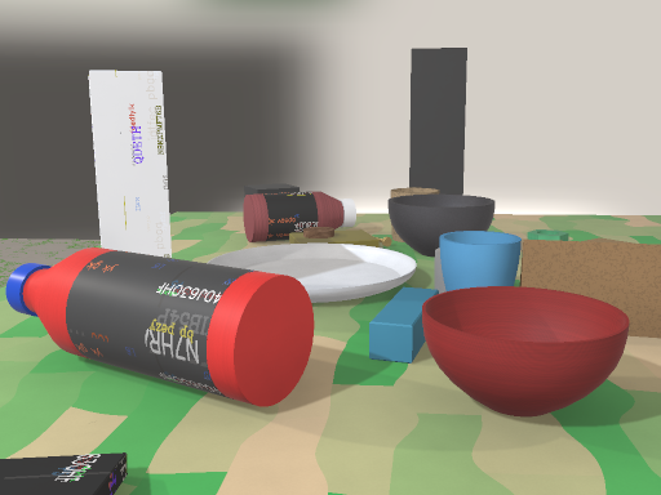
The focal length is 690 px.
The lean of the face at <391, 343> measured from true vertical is 0 degrees.
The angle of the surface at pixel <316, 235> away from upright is 79 degrees.
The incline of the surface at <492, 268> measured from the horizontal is 83 degrees.
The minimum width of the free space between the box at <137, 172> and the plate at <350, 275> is 1.2 inches.
